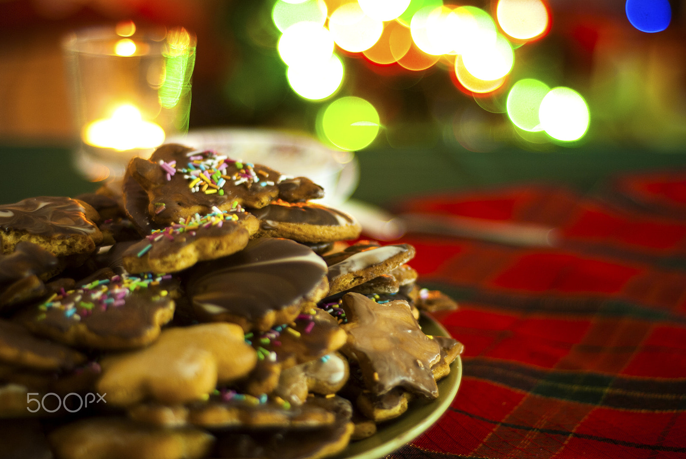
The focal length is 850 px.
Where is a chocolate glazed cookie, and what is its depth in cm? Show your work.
Position in the image: (211, 183)
Edge pixels: (127, 173), (323, 190)
Size in pixels = √((323 - 127)² + (190 - 173)²) = 197 px
True size ≈ 7.0 cm
Distance from the camera = focal length × true size / size in pixels = 850 × 7.0 / 197 = 30.2 cm
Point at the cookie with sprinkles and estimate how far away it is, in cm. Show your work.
Position in the image: (233, 414)
Edge pixels: (128, 412), (334, 415)
Size in pixels = √((334 - 128)² + (415 - 412)²) = 206 px
True size ≈ 5.9 cm
Distance from the camera = focal length × true size / size in pixels = 850 × 5.9 / 206 = 24.3 cm
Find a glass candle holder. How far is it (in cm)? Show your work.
Position in the image: (127, 92)
Edge pixels: (94, 180), (150, 30)
Size in pixels = √((150 - 94)² + (180 - 30)²) = 160 px
True size ≈ 8.7 cm
Distance from the camera = focal length × true size / size in pixels = 850 × 8.7 / 160 = 46.2 cm
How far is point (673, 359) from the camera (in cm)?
35.6
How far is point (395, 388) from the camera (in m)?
0.269
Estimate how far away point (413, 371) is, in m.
0.270
